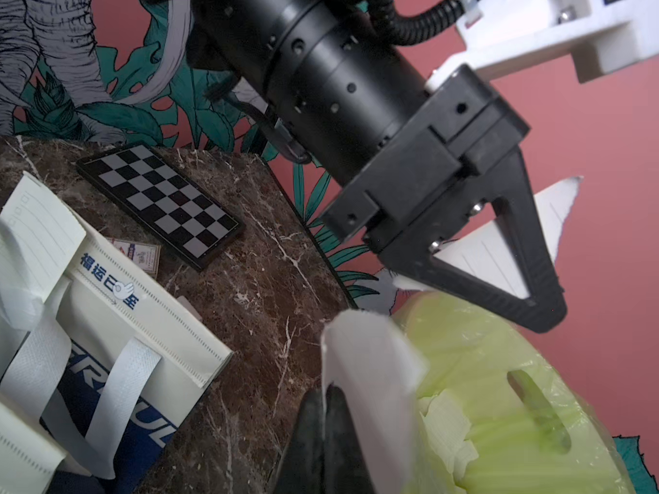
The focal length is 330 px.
The camera sees the checkerboard card at a depth of 24.0 inches.
